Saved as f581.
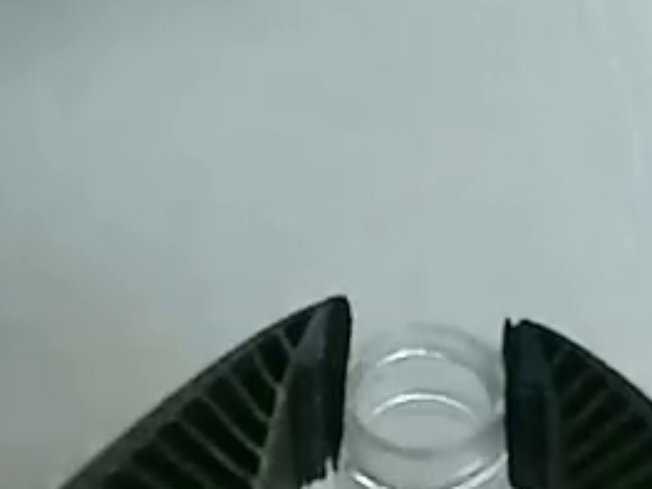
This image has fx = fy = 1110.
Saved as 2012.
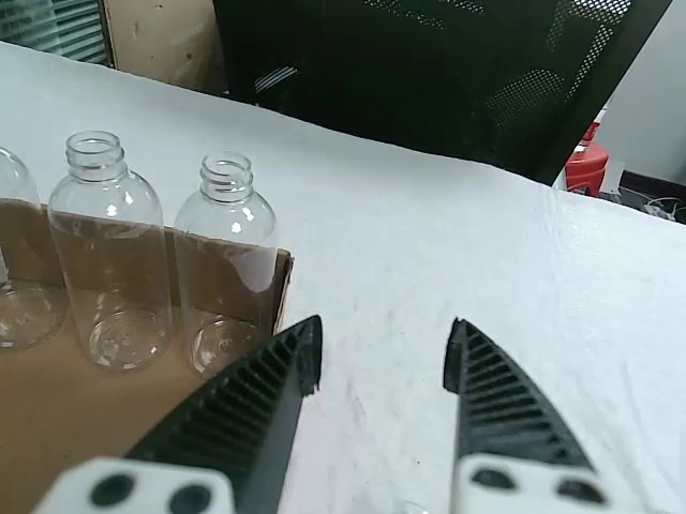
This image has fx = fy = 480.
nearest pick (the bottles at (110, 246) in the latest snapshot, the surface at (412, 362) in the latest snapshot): the bottles at (110, 246) in the latest snapshot
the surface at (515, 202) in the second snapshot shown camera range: 16 inches
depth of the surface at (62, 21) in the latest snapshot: 35 inches
